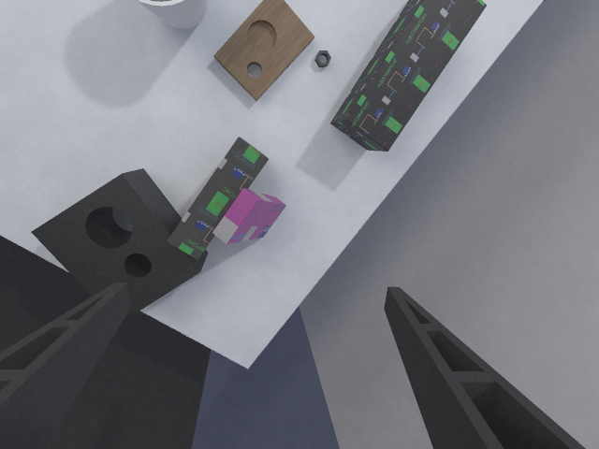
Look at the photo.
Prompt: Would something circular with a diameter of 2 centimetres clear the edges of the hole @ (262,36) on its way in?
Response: Yes.

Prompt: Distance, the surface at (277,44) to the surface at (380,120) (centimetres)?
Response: 14

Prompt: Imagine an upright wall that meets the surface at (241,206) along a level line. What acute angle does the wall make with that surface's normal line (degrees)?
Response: 23

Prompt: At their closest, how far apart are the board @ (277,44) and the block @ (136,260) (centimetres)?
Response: 15

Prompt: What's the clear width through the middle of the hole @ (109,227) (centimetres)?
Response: 5

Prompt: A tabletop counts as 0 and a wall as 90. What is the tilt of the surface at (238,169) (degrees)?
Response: 0

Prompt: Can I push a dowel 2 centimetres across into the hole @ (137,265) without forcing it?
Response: Yes.

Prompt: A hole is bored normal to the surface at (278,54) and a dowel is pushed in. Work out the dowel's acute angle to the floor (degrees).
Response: 90

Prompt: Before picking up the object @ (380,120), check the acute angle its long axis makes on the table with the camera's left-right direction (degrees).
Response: 57

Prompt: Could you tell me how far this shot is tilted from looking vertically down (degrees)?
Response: 17

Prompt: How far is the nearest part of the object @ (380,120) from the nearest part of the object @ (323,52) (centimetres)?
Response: 4

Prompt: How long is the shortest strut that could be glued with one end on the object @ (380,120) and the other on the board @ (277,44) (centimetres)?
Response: 7

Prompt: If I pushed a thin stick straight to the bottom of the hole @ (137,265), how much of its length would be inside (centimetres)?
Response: 3

